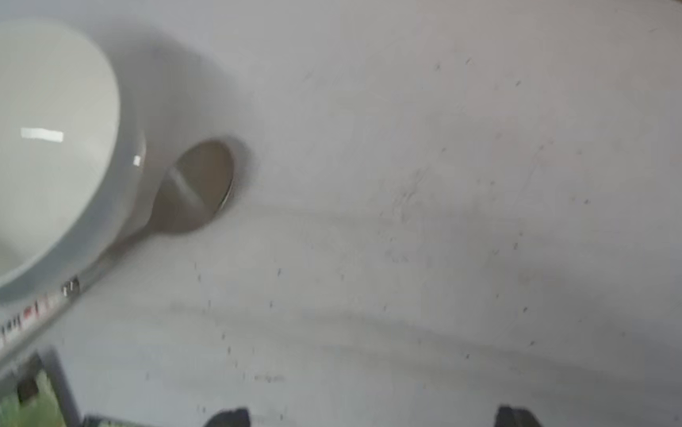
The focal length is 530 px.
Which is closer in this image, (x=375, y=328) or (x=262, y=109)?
(x=375, y=328)

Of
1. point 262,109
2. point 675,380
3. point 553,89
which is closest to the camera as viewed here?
point 675,380

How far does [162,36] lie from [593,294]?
0.865 ft

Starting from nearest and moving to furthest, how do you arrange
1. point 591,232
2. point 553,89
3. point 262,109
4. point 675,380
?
point 675,380, point 591,232, point 553,89, point 262,109

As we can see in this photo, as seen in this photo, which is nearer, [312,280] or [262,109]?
[312,280]

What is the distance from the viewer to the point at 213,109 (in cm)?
28.8

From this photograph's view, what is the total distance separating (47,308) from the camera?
257 mm

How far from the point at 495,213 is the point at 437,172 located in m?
0.033

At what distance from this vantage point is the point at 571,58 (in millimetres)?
262

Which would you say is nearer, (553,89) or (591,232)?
(591,232)

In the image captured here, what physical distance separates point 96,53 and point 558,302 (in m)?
0.223

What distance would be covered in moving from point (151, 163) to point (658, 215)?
0.248 metres

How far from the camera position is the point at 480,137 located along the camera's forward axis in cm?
25.7

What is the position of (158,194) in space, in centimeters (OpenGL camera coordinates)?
(-9.1, 1.1, -27.2)

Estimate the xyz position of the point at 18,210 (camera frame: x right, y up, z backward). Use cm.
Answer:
(-15.9, 0.3, -27.4)

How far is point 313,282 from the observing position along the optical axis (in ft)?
0.820

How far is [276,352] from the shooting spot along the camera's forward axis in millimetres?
244

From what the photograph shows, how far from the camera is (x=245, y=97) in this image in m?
0.287

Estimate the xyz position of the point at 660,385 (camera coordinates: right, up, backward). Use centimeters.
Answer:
(12.6, -6.2, -21.3)

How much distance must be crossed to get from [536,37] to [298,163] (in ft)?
0.462

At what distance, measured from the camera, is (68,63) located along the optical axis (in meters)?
0.246

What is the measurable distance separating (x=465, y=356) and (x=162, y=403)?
0.430ft

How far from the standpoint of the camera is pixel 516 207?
24.4 cm
